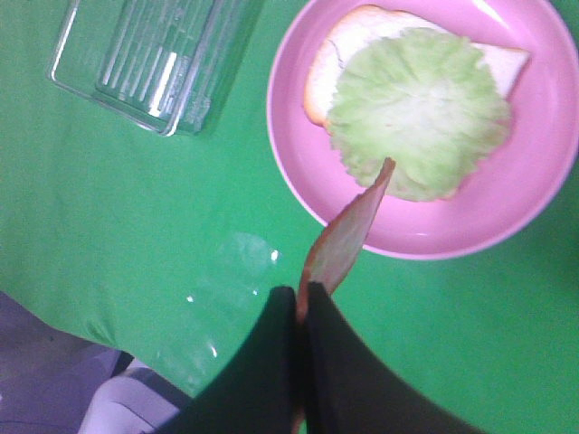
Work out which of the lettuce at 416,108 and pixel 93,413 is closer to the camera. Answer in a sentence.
The nearer to the camera, of the lettuce at 416,108 and pixel 93,413, is the lettuce at 416,108.

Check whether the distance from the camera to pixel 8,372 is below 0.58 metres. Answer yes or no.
No

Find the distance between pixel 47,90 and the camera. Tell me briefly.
Along the camera's viewing axis, pixel 47,90 is 0.441 metres out.

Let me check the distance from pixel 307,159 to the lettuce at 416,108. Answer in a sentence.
The real-world distance between pixel 307,159 and the lettuce at 416,108 is approximately 0.087 metres.

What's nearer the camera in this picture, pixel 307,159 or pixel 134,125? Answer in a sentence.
In the depth comparison of pixel 307,159 and pixel 134,125, the closer one is pixel 307,159.

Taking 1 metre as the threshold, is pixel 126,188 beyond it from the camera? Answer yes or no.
No

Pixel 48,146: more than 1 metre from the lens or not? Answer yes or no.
No

